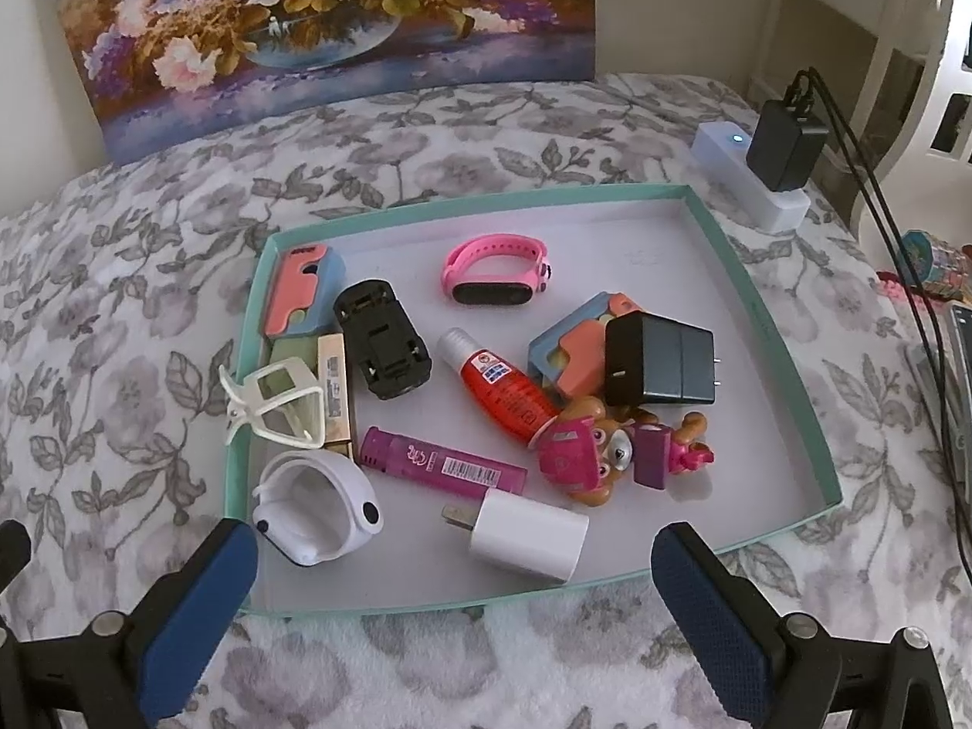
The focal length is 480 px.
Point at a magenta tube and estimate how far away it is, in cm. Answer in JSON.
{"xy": [465, 475], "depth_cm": 21.8}
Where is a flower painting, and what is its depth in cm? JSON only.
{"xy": [255, 25], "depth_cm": 36.2}
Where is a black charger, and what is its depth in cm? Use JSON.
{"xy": [787, 144], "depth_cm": 24.5}
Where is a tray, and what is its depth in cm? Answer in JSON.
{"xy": [645, 242], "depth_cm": 29.5}
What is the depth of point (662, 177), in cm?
33.3
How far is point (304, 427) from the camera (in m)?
0.217
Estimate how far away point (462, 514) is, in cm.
21.4
